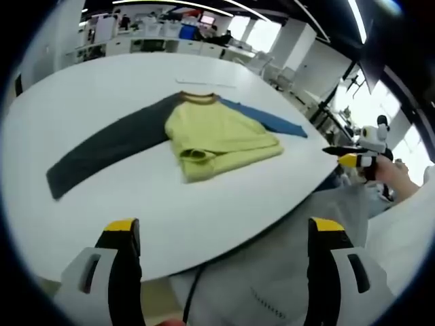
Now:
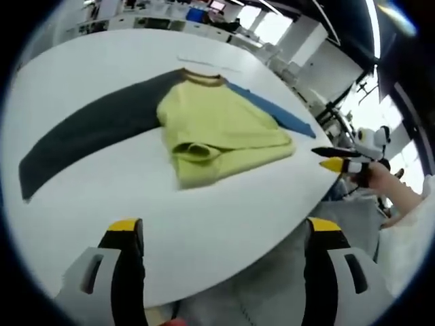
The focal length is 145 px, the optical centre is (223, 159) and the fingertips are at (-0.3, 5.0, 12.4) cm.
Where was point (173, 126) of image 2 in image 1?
[178, 138]
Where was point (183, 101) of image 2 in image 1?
[184, 119]
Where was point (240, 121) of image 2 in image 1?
[233, 130]
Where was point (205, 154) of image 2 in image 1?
[202, 156]
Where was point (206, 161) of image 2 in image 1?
[204, 160]
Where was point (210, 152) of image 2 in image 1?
[206, 154]
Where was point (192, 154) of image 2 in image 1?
[194, 157]
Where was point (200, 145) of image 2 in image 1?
[199, 150]
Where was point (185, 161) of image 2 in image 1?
[189, 163]
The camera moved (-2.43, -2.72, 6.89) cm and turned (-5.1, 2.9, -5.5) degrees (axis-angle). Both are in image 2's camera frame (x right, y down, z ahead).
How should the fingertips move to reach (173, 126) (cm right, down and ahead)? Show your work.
Match in image 1: (178, 138)
Lens distortion: small
Without the rotation = (178, 138) rotated by (5.1, -2.9, 5.5) degrees = (172, 119)
Parallax in y = 119 - 126 = -7 px, too small to triangulate
Depth ~ 22.2 cm
Right of the camera ~ -8.1 cm
Down from the camera ~ -5.4 cm
Offset = (right, down, depth) - fingertips = (-8.1, -5.4, 22.2) - (-0.3, 5.0, 12.4) = (-7.8, -10.4, 9.8) cm
Between the fingers? no
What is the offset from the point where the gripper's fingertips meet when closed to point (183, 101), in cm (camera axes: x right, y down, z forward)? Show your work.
Match in image 1: (184, 119)
Lens distortion: small
Without the rotation = (184, 119) rotated by (5.1, -2.9, 5.5) degrees = (180, 100)
Parallax in x = 180 - 183 = -3 px, too small to triangulate
Depth ~ 26.8 cm
Right of the camera ~ -8.2 cm
Down from the camera ~ -11.8 cm
Offset = (right, down, depth) - fingertips = (-8.2, -11.8, 26.8) - (-0.3, 5.0, 12.4) = (-7.9, -16.8, 14.4) cm
Between the fingers? no
